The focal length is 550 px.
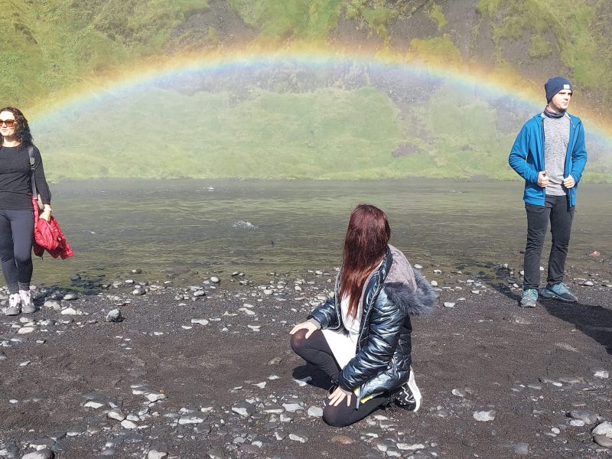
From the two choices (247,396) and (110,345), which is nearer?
(247,396)

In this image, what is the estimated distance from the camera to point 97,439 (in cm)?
554

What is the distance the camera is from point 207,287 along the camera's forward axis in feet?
42.6

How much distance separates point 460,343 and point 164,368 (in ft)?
14.5

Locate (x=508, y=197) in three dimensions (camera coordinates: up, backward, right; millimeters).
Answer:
(2471, -43094, 15747)

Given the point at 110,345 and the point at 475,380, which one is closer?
the point at 475,380

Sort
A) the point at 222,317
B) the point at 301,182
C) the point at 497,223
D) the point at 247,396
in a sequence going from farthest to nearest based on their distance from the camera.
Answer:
the point at 301,182 > the point at 497,223 > the point at 222,317 > the point at 247,396

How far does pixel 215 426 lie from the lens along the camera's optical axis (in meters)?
5.85

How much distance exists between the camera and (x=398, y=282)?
553 cm

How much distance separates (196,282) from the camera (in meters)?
13.6

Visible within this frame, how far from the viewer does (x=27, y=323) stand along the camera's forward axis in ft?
30.6

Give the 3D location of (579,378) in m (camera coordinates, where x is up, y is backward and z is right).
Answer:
(-1.91, -7.09, 3.50)

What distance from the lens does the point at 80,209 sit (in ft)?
108

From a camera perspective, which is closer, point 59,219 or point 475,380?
point 475,380

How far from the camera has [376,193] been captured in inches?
1855

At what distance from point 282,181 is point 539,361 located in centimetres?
5671

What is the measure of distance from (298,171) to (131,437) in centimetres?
6730

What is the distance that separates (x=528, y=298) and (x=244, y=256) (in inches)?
361

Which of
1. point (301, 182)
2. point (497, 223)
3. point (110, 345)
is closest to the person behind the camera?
point (110, 345)

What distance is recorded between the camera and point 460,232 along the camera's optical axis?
2306cm

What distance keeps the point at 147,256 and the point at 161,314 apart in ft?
24.9

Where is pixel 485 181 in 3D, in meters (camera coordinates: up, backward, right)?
(5.75, -66.56, 21.56)

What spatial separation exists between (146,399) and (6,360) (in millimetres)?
2518
